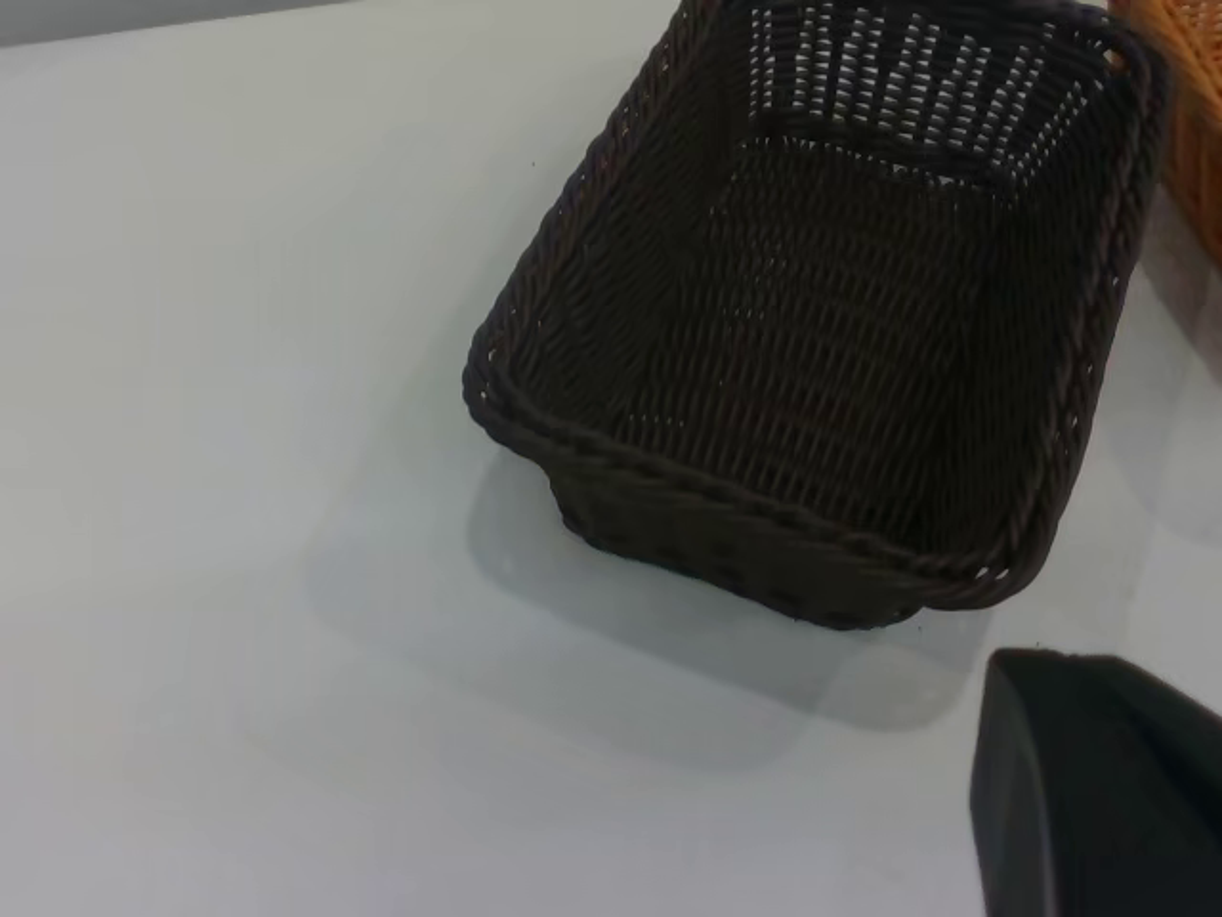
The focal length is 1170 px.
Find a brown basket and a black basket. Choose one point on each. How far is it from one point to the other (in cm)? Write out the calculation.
Brown basket: pixel (1184, 96), depth ≈ 51.7 cm
Black basket: pixel (839, 323), depth ≈ 51.8 cm
Difference in the image plane ≈ 18.0 cm
Depth difference = 51.8 - 51.7 = 0.1 cm
Distance = √(difference in the image plane² + depth difference²) = √(18.0² + 0.1²) = 18.0 cm
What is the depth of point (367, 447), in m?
0.505
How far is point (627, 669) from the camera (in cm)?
44.8
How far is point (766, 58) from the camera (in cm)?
56.1
